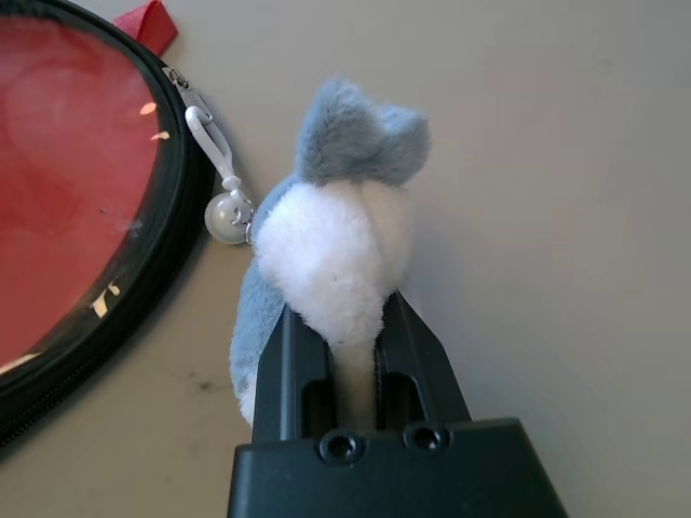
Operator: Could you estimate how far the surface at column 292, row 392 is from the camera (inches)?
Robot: 3.3 inches
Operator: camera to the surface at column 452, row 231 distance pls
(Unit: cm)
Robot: 19.0 centimeters
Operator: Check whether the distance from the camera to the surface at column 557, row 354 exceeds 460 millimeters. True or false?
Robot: false
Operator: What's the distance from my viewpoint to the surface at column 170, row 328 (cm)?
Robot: 17.4 centimeters
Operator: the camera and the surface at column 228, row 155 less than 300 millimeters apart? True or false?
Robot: true
